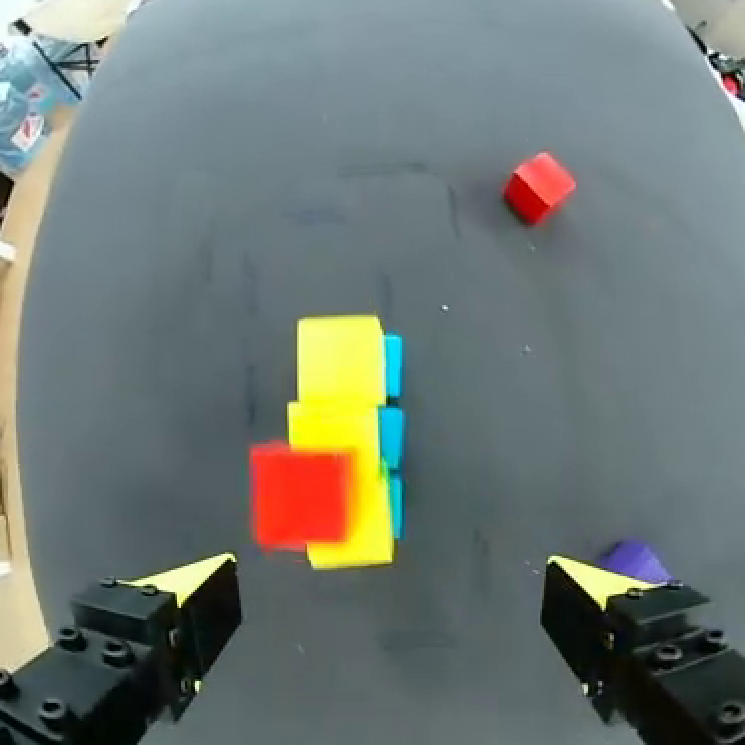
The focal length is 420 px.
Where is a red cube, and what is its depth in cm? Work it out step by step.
Pixel: (304, 492)
Edge pixels: (301, 450), (301, 547)
Size in the image = 547 - 450 = 97 px
Actual size: about 3.0 cm
Distance from the camera = focal length * actual size / size in the image = 420 * 3.0 / 97 = 13.0 cm
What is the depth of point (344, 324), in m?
0.154
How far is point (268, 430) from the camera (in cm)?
24.1
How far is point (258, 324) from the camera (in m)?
0.244
